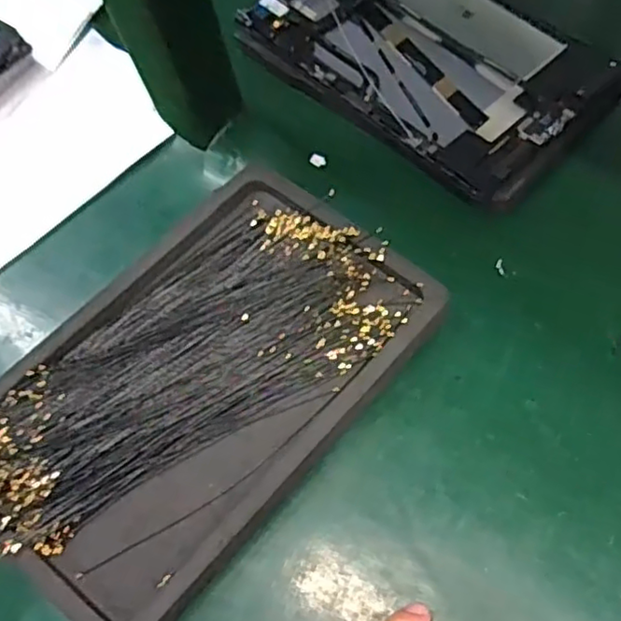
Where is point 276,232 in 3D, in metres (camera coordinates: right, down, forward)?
(-0.016, -0.042, 0.387)

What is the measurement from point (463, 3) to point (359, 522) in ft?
1.26

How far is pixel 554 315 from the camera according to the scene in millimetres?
360

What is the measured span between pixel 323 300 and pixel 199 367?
0.08 meters

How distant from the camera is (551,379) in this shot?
0.34 metres

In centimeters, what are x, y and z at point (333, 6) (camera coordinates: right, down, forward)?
(2.2, -21.6, 50.0)

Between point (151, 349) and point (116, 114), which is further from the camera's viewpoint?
point (116, 114)

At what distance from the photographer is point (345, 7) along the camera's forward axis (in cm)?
49.8

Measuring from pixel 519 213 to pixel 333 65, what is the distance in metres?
0.17

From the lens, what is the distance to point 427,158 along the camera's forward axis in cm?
42.0

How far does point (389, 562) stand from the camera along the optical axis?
0.30 metres

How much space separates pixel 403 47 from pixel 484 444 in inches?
11.70

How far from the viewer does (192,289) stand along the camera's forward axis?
381 millimetres

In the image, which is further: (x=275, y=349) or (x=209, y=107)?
(x=209, y=107)

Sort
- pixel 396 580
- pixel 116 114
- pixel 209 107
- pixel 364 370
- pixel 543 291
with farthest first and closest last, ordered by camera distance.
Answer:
pixel 116 114 → pixel 209 107 → pixel 543 291 → pixel 364 370 → pixel 396 580

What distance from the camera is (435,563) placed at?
0.30m

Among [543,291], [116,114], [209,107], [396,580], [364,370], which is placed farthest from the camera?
[116,114]

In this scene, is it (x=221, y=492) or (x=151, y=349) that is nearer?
(x=221, y=492)

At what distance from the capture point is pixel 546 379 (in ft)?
1.10

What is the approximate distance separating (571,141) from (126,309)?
0.992 feet

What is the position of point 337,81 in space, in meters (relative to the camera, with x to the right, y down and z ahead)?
(0.023, -0.152, 0.462)

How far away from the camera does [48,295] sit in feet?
1.36

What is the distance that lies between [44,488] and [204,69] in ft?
0.83
